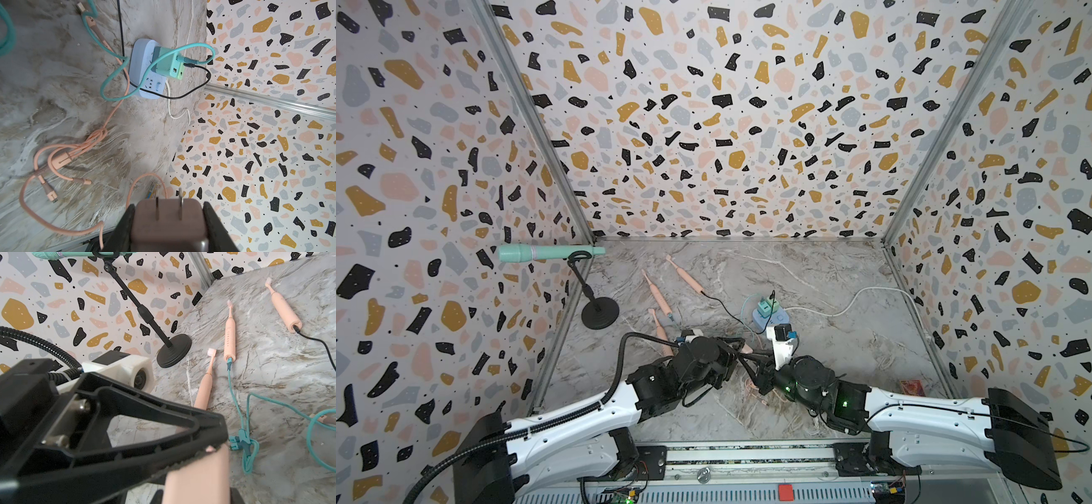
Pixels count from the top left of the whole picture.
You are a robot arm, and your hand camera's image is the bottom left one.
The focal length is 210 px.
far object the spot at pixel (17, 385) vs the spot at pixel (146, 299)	the spot at pixel (146, 299)
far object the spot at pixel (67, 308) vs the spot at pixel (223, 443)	the spot at pixel (67, 308)
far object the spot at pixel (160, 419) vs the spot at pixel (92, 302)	the spot at pixel (92, 302)
